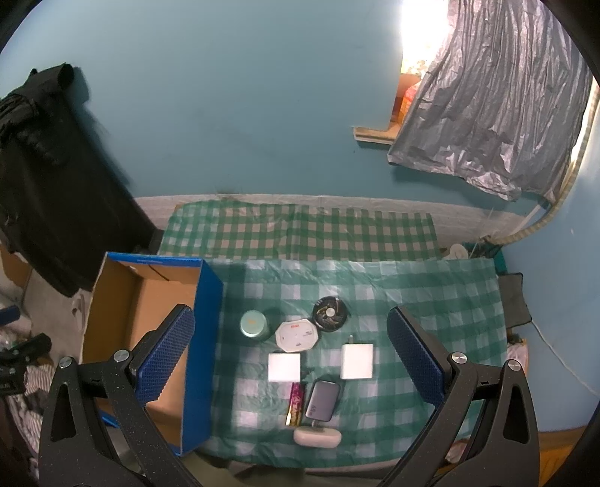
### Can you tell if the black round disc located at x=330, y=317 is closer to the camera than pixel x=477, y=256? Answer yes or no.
yes

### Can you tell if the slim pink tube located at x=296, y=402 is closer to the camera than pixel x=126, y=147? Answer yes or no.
yes

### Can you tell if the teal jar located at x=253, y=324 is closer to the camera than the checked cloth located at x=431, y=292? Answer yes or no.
yes

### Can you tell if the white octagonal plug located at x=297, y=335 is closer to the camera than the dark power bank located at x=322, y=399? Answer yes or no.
no

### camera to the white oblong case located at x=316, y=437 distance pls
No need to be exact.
About 25 centimetres from the camera.

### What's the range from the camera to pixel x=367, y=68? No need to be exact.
44 centimetres.

